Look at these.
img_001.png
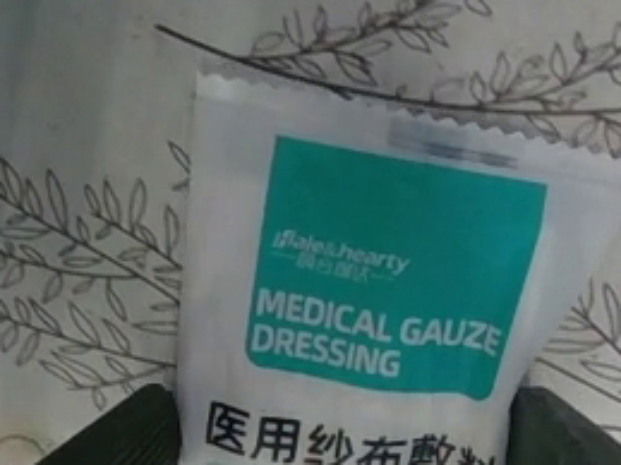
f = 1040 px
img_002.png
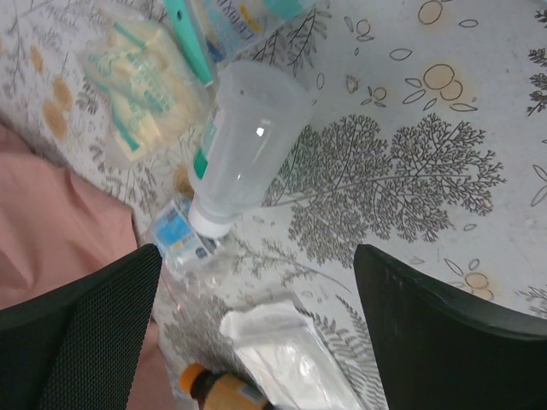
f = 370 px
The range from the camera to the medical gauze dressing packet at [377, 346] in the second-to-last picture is 14.0 centimetres.
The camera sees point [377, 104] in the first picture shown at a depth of 13.5 centimetres.
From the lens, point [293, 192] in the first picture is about 13.5 centimetres away.
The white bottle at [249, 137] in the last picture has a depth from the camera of 16.2 centimetres.
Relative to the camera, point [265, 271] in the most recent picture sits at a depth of 26.0 centimetres.
